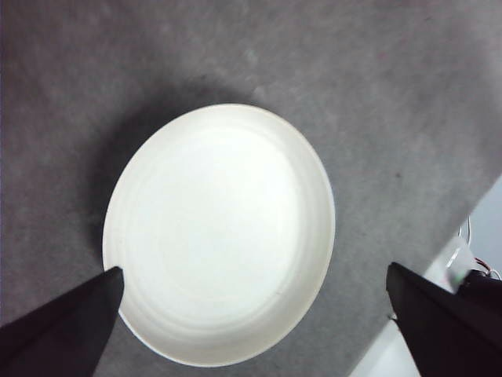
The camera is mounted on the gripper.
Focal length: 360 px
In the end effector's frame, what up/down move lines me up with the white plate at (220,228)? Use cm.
6.5 cm down
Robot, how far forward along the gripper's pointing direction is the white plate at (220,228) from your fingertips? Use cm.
Around 16.4 cm
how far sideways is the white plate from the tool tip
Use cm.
3.2 cm left
